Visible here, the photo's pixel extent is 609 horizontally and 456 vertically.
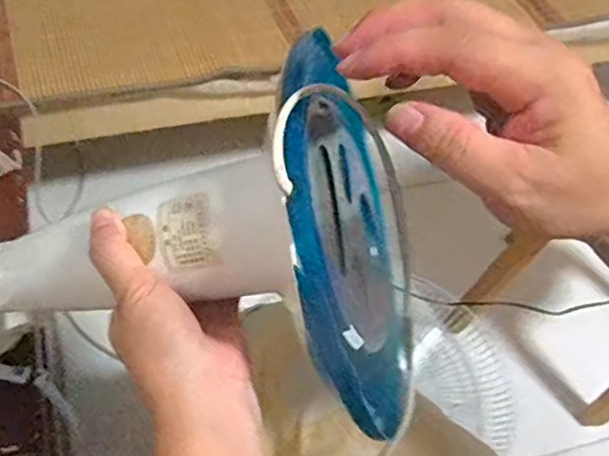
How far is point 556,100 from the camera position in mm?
245

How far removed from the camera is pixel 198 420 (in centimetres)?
27.7

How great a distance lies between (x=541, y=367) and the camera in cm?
117.8

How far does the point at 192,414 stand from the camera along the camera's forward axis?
27.8 centimetres

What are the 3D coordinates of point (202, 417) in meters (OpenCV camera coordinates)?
(-0.048, 0.088, 0.279)

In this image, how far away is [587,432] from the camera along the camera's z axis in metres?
1.122

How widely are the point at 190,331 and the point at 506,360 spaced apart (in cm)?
96.6

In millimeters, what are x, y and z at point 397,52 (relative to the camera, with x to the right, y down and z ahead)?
(34, -67, 246)

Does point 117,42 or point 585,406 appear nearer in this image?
point 117,42

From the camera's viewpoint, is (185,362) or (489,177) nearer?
(489,177)

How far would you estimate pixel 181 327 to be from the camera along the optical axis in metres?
0.297

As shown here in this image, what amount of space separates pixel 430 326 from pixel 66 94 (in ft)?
2.397

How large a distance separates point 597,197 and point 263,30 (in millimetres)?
844

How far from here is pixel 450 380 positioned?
43.34 inches

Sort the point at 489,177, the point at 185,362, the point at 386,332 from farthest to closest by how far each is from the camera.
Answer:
the point at 386,332
the point at 185,362
the point at 489,177

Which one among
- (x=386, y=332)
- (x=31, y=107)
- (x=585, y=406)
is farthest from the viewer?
(x=585, y=406)

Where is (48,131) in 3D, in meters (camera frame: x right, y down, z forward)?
(-0.387, -0.145, 0.888)

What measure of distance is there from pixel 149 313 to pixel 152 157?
1.014m

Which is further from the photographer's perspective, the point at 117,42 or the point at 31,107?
the point at 117,42

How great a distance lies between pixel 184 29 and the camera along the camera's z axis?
3.319 feet

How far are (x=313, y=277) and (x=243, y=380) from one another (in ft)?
0.233

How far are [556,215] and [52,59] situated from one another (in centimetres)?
84.6

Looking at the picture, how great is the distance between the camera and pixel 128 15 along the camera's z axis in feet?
3.309
